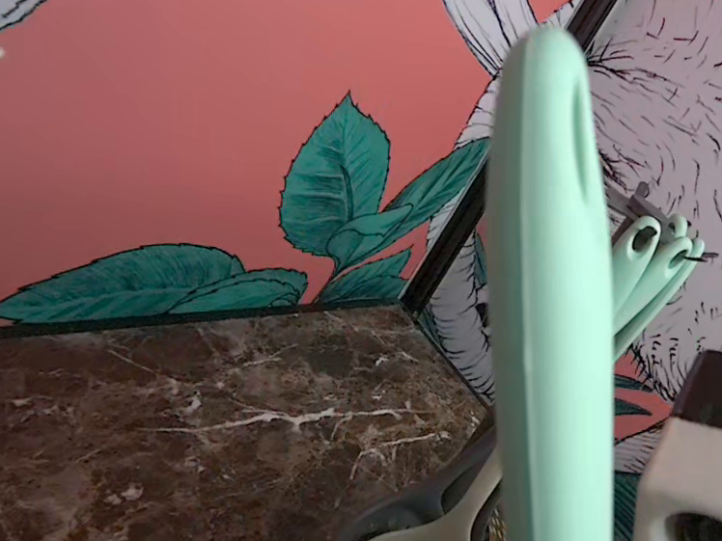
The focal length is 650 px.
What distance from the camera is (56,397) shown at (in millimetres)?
638

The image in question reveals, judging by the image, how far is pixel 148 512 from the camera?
58.6cm

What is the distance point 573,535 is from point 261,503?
59.4 cm

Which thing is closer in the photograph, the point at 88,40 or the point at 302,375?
the point at 88,40

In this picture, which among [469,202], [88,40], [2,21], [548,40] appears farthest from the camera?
[469,202]

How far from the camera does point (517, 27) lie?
32.48 inches

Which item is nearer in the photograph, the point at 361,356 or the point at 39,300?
the point at 39,300

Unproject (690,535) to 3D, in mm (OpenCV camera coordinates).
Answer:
(68, 53, 126)

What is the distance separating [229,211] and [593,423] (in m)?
0.729

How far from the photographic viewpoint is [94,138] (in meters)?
0.639

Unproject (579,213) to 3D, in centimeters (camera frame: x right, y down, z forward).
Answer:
(2.1, -0.5, 6.0)

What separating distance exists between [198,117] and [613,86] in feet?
1.731

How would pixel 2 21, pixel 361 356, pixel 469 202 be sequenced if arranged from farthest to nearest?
pixel 469 202, pixel 361 356, pixel 2 21

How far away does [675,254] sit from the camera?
320 mm

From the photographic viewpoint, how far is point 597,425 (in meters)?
0.065

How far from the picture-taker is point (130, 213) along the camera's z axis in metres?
0.708

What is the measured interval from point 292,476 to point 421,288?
0.443 metres

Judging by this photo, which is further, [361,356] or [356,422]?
[361,356]

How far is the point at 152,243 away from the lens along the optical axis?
0.744m

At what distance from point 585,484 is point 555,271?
0.074 feet

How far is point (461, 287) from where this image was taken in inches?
40.59

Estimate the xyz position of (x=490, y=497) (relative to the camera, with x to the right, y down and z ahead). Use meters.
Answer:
(0.081, 0.129, 0.399)

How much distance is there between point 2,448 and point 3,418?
0.030 metres
